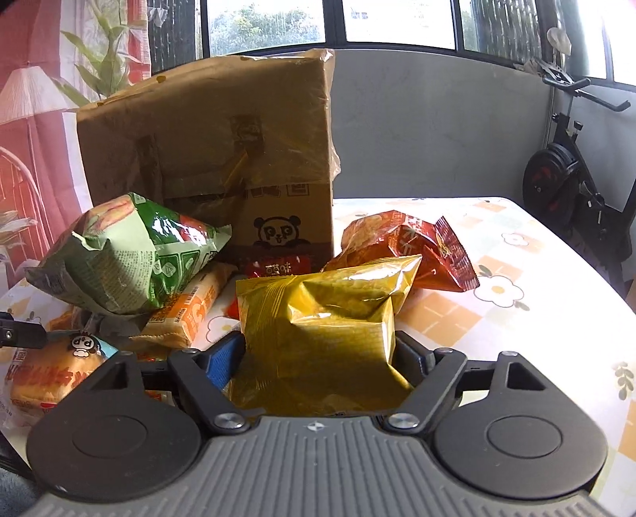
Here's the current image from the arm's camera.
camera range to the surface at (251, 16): 121 cm.
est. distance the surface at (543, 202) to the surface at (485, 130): 52 cm.
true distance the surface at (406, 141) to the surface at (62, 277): 160 cm.
